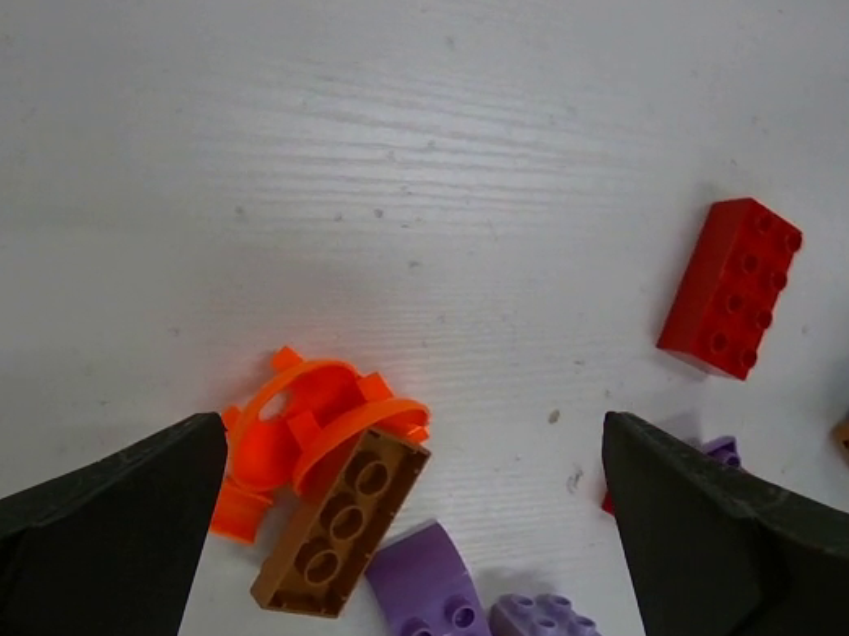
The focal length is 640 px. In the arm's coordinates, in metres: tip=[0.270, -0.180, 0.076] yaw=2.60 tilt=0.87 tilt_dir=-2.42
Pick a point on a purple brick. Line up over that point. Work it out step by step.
Purple brick: at (420, 579)
Spot straight below the gripper: (374, 407)
Gap right in the image ≈ 0.020 m
Gap up in the image ≈ -0.063 m
Image right, in the arm's axes = (cos(yaw), sin(yaw)) = (cos(2.60), sin(2.60)) = (-0.857, 0.516)
Image up, in the arm's axes = (-sin(yaw), cos(yaw)) = (-0.516, -0.857)
Move = gap right × image right + gap up × image up = 0.020 × (-0.857, 0.516) + (-0.063) × (-0.516, -0.857) = (0.015, 0.064) m
New position = tip + move = (0.270, -0.180) + (0.015, 0.064) = (0.285, -0.116) m
Length of the move = √(0.015² + 0.064²) = 0.066 m
Lined up before moving (within 0.02 m)? 0.066 ≥ 0.02, so no
